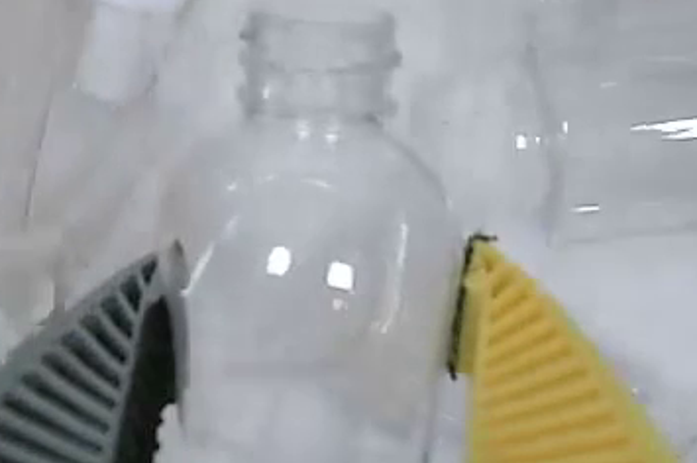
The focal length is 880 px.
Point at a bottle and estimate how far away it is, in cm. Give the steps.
Location: (313, 226)
Opposite edges: (187, 309), (450, 309)
Span in pixels = 450 − 187 = 263 px
Real span ≈ 3.5 cm
Distance = focal length × real span ÷ span in pixels = 880 × 3.5 ÷ 263 = 11.7 cm
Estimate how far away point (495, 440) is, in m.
0.094
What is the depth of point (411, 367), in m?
0.118
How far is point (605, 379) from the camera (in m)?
0.100
